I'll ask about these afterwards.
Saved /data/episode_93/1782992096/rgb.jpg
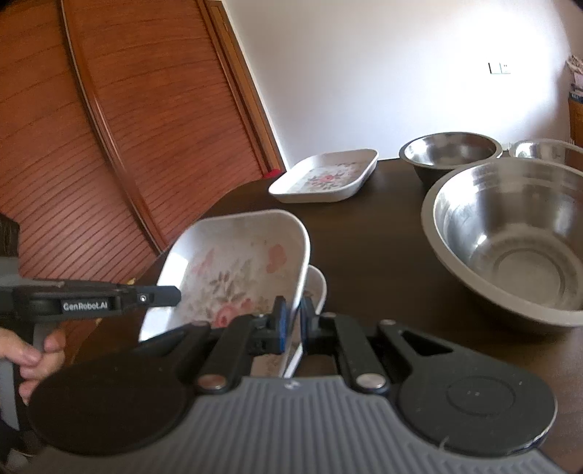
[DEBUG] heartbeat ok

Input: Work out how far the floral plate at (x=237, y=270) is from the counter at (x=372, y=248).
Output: 4.8 in.
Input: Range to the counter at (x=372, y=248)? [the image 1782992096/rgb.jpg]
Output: 9.2 in.
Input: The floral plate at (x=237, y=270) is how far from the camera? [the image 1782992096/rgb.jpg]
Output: 6.9 in.
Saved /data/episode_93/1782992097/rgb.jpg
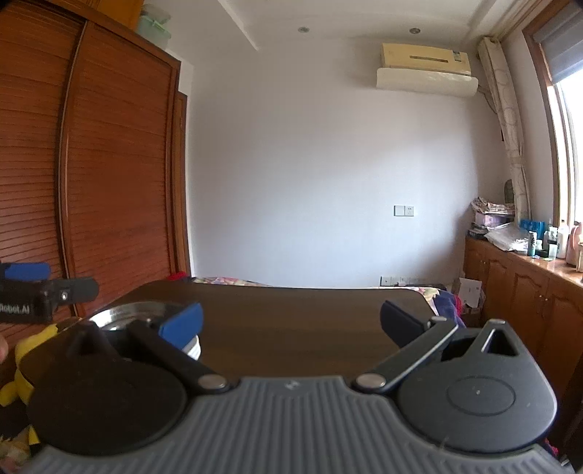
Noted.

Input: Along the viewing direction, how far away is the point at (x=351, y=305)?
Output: 18.4 in.
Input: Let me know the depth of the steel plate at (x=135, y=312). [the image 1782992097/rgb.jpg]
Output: 11.6 in.
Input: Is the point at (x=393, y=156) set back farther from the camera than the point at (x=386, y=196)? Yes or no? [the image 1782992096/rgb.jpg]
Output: Yes.
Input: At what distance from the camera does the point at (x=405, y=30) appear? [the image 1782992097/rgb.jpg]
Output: 61.7 in.
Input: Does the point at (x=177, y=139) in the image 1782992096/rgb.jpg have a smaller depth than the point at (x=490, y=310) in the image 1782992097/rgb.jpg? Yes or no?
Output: Yes.
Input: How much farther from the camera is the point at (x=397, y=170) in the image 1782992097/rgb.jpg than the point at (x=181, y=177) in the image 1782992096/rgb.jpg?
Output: 40.4 in.
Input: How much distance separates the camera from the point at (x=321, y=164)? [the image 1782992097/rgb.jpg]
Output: 81.0 in.
